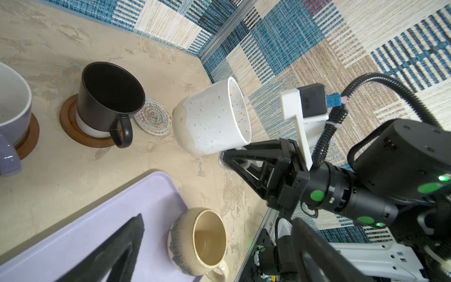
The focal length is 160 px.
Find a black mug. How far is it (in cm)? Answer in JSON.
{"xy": [111, 96], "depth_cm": 30.5}
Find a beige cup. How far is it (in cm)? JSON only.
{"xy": [185, 243], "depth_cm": 25.1}
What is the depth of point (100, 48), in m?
0.389
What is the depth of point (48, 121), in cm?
25.8
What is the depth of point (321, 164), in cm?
19.3
